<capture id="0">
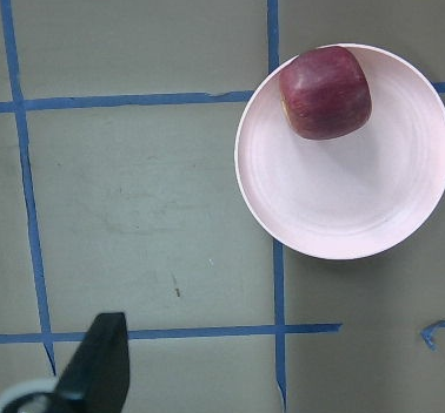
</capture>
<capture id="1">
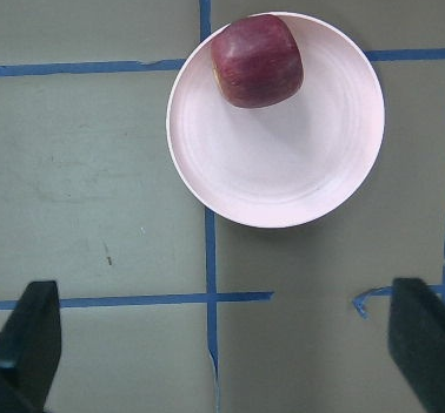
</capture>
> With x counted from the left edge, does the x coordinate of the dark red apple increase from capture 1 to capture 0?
Yes
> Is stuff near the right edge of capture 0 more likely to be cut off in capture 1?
No
